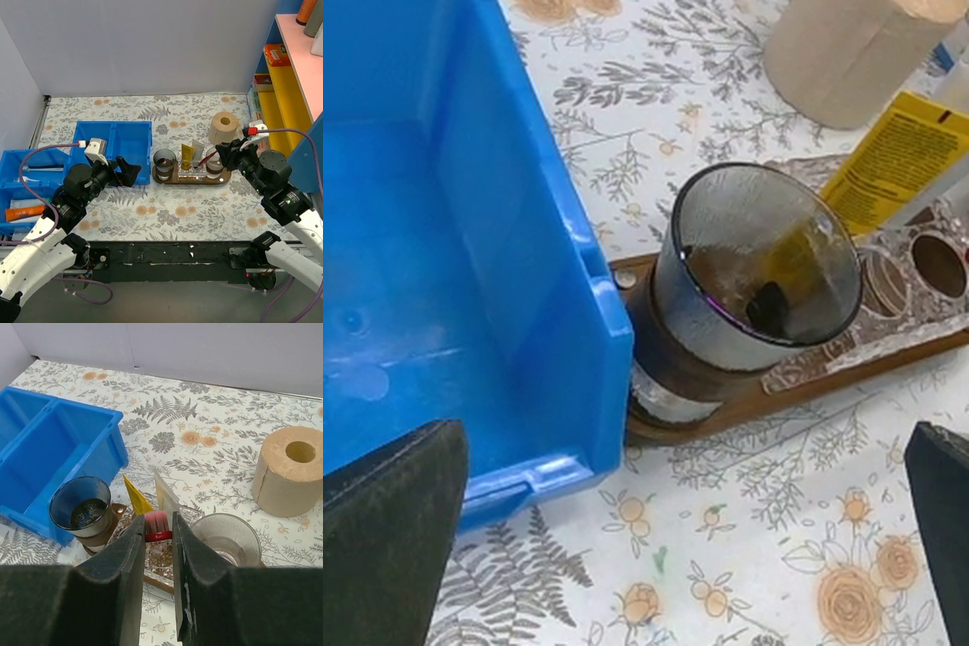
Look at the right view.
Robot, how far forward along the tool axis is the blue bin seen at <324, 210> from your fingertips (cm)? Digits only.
20.3
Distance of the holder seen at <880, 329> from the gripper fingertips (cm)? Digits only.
21.5
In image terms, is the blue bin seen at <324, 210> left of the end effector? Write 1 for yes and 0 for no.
1
